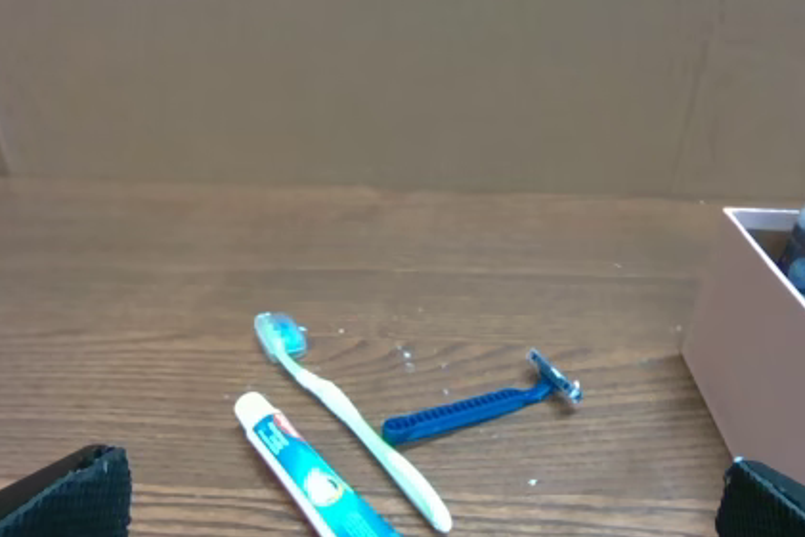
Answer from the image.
left or right of the gripper, the toothbrush @ (280, 335)?
left

How much further along its pointing direction must the tool tip go to reach the level of the toothbrush @ (280, 335)? (in meters)
about 0.254 meters

After going 0.1 meters forward, am I still short of the blue razor @ (421, 425)?
yes

